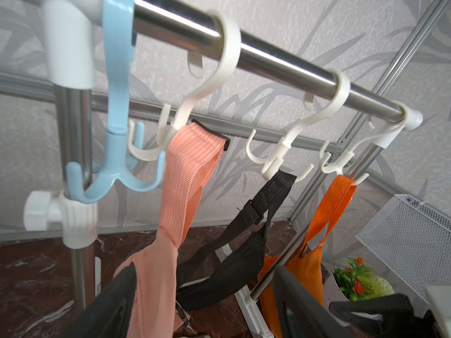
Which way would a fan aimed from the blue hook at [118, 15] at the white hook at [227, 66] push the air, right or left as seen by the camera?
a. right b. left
a
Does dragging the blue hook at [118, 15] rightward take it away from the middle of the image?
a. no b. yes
a
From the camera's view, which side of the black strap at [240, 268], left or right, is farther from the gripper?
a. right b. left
a
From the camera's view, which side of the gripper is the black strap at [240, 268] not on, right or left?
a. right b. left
b
